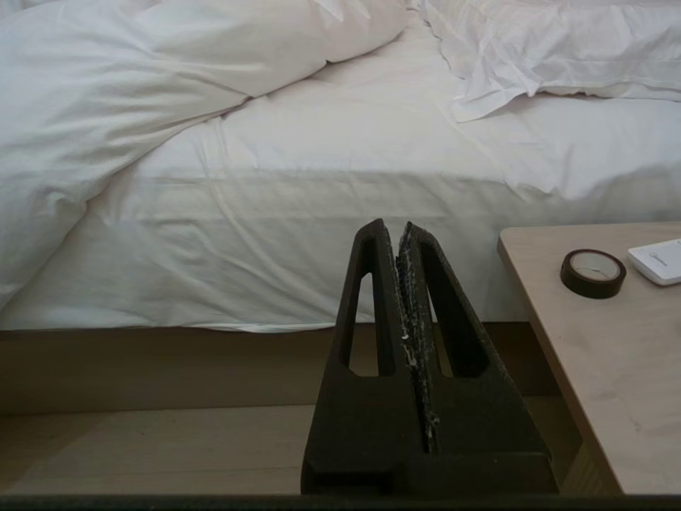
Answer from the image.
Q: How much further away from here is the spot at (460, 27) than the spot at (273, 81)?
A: 12.9 centimeters.
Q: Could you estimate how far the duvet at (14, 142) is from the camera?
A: 49.5 centimeters.
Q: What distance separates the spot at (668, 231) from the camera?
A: 48.2 centimeters.
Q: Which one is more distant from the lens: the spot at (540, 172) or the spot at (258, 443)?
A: The spot at (258, 443).
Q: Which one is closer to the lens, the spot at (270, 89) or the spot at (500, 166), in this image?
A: The spot at (500, 166).
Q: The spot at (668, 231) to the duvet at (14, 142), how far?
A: 70.7 centimeters.
